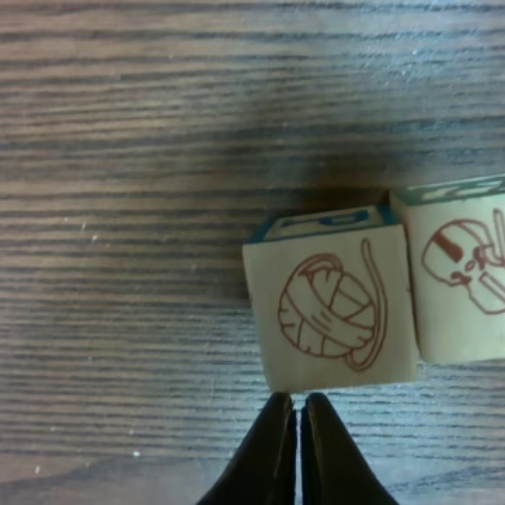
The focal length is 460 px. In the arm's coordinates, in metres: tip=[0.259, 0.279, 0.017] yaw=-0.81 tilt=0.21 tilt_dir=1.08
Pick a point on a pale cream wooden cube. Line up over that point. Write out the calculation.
Pale cream wooden cube: pixel (326, 265)
Where the gripper would land: (302, 362)
Error right in the image ~ 0.006 m
Error up in the image ~ 0.035 m
Image right, in the arm's axes = (cos(yaw), sin(yaw)) = (cos(-0.81), sin(-0.81)) = (0.689, -0.724)
Image up, in the arm's axes = (-sin(yaw), cos(yaw)) = (0.724, 0.689)
Move = error right * image right + error up * image up = 0.006 * (0.689, -0.724) + 0.035 * (0.724, 0.689) = (0.029, 0.020) m
Target = tip + move = (0.259, 0.279) + (0.029, 0.020) = (0.288, 0.299) m
Length of the move = sqrt(0.029**2 + 0.020**2) = 0.035 m
Already lined up (within 0.02 m)? 0.035 >= 0.02, so no
